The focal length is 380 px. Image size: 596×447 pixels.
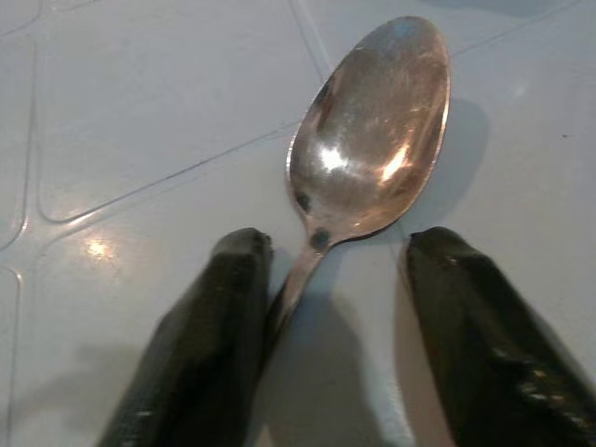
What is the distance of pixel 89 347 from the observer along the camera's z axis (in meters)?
0.10

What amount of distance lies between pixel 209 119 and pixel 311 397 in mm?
97

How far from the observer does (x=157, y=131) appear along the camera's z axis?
13.7 centimetres

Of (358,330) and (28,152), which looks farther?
(28,152)

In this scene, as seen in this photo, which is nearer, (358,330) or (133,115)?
(358,330)

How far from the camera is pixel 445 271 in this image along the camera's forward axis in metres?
0.08

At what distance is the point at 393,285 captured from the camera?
9.9 centimetres

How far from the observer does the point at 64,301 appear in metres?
0.11

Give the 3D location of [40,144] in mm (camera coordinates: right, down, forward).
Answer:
(-97, -28, 140)

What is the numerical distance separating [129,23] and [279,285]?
142 mm

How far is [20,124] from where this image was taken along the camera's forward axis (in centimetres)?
14.6

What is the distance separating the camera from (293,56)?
144mm

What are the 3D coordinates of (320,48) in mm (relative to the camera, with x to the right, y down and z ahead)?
(8, -65, 143)

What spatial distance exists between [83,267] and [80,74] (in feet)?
0.30

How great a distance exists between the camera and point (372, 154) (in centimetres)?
10.8

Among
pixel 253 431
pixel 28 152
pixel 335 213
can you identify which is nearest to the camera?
pixel 253 431

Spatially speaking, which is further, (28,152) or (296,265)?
(28,152)

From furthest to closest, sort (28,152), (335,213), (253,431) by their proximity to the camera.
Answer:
(28,152) → (335,213) → (253,431)

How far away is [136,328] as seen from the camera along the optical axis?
0.10 m

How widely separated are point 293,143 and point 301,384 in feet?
0.23

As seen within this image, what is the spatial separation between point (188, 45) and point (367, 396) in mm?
146

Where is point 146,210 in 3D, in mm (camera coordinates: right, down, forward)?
(-49, -3, 122)
